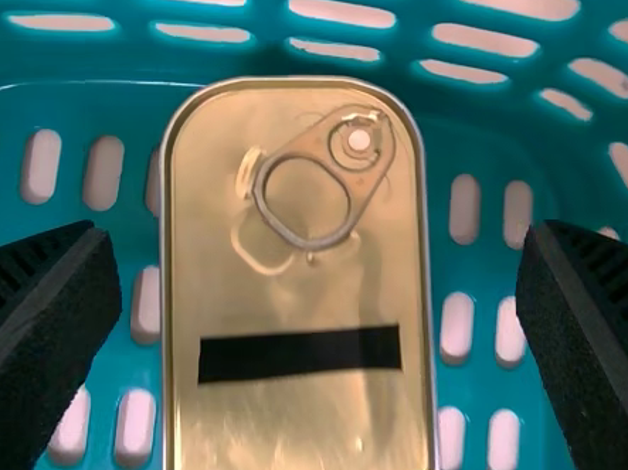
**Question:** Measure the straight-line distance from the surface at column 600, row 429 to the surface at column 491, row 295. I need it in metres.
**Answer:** 0.095

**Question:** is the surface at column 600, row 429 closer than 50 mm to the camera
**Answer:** No.

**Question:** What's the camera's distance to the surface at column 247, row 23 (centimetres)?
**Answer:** 13.1

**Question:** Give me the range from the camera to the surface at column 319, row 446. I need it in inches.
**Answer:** 4.8

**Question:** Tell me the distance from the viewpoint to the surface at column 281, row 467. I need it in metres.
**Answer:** 0.121

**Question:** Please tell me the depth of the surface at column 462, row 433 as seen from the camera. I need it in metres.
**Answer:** 0.170

